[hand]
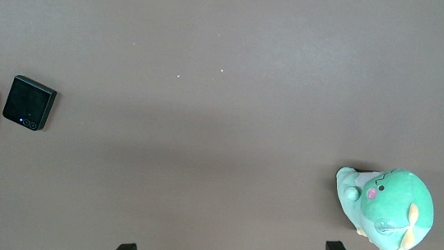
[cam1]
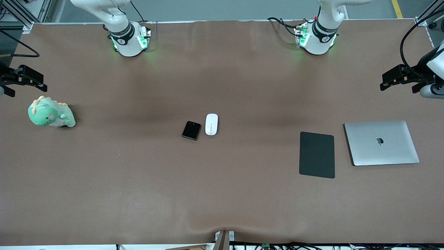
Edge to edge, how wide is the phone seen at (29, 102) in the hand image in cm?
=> 7.7
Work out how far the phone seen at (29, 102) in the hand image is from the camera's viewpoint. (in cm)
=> 58.3
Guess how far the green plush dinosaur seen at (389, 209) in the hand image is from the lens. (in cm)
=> 45.5
